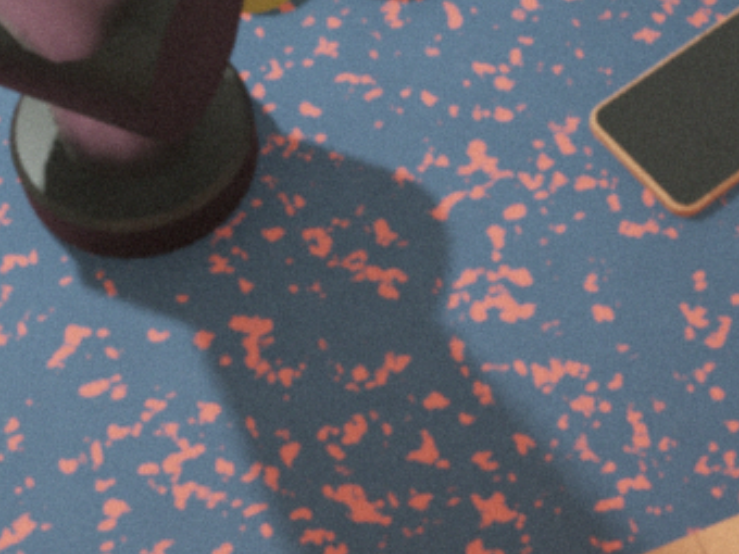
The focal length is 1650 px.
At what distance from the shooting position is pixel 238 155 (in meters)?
0.776

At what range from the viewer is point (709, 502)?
0.728 metres

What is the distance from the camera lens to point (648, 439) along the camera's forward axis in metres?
0.742

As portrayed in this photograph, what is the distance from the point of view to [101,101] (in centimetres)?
68.0

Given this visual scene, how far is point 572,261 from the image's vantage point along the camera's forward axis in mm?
783

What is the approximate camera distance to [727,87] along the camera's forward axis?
81.5 centimetres
